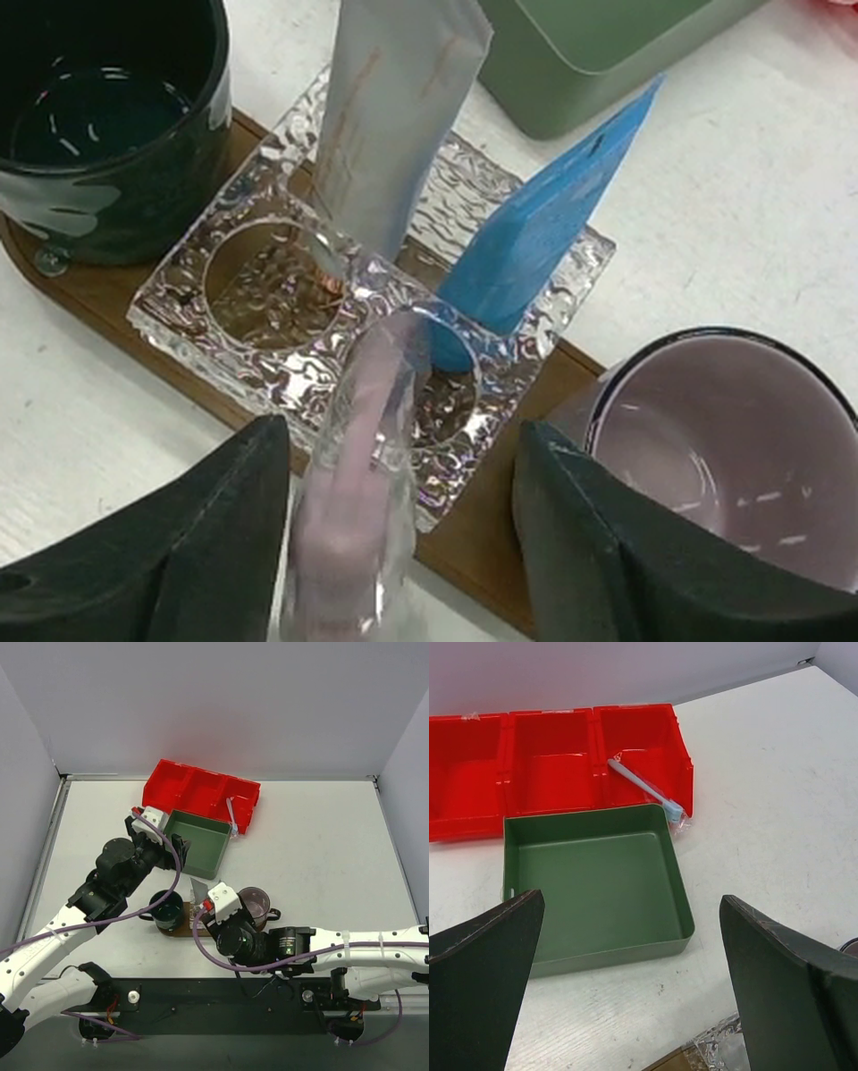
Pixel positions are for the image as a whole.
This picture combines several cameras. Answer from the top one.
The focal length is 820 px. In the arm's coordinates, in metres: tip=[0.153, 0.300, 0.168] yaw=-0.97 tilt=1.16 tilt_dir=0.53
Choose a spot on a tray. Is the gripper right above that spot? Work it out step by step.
Tray: at (486, 556)
Where the gripper would land: (336, 508)
Offset right in the image ≈ 0.052 m
Offset up in the image ≈ -0.018 m
Image right, in the arm's axes = (cos(yaw), sin(yaw)) = (cos(-0.97), sin(-0.97)) = (0.565, -0.825)
Image up, in the arm's axes = (-sin(yaw), cos(yaw)) = (0.825, 0.565)
Move = offset right · image right + offset up · image up = 0.052 · (0.565, -0.825) + (-0.018) · (0.825, 0.565) = (0.015, -0.053) m
New position = tip + move = (0.153, 0.300) + (0.015, -0.053) = (0.168, 0.247) m
Length of the move = √(0.015² + (-0.053)²) = 0.055 m
Lined up (within 0.02 m)? 0.055 ≥ 0.02, so no
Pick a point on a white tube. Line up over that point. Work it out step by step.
White tube: at (388, 71)
Where the gripper would land: (336, 508)
Offset right in the image ≈ -0.002 m
Offset up in the image ≈ 0.080 m
Image right, in the arm's axes = (cos(yaw), sin(yaw)) = (cos(-0.97), sin(-0.97)) = (0.565, -0.825)
Image up, in the arm's axes = (-sin(yaw), cos(yaw)) = (0.825, 0.565)
Move = offset right · image right + offset up · image up = -0.002 · (0.565, -0.825) + 0.080 · (0.825, 0.565) = (0.065, 0.047) m
New position = tip + move = (0.153, 0.300) + (0.065, 0.047) = (0.218, 0.347) m
Length of the move = √(0.065² + 0.047²) = 0.080 m
Lined up to begin with (within 0.02 m)? 0.080 ≥ 0.02, so no
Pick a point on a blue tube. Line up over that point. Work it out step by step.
Blue tube: at (534, 225)
Where the gripper would land: (336, 508)
Offset right in the image ≈ 0.030 m
Offset up in the image ≈ 0.047 m
Image right, in the arm's axes = (cos(yaw), sin(yaw)) = (cos(-0.97), sin(-0.97)) = (0.565, -0.825)
Image up, in the arm's axes = (-sin(yaw), cos(yaw)) = (0.825, 0.565)
Move = offset right · image right + offset up · image up = 0.030 · (0.565, -0.825) + 0.047 · (0.825, 0.565) = (0.056, 0.002) m
New position = tip + move = (0.153, 0.300) + (0.056, 0.002) = (0.209, 0.302) m
Length of the move = √(0.056² + 0.002²) = 0.056 m
Lined up to begin with (within 0.02 m)? 0.056 ≥ 0.02, so no
